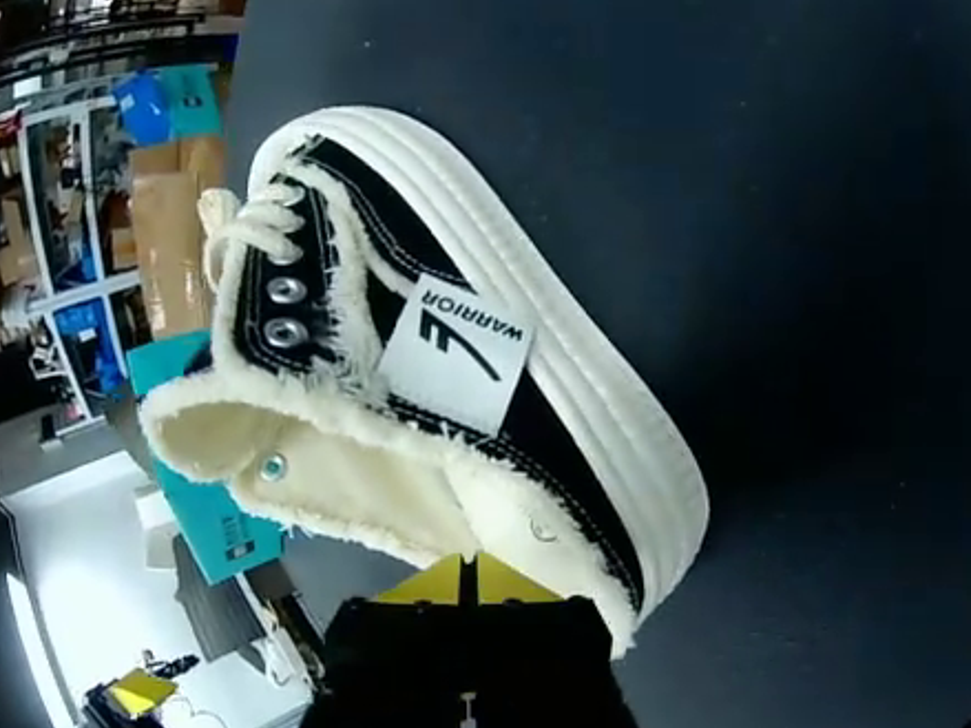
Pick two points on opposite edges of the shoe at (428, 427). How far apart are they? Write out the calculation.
Actual span ≈ 12.7 cm
Opposite edges: (381, 549), (511, 217)
Apparent span = √((511 - 381)² + (549 - 217)²) = 357 px
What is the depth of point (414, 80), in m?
0.172
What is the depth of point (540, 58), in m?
0.126
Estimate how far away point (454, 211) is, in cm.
14.5
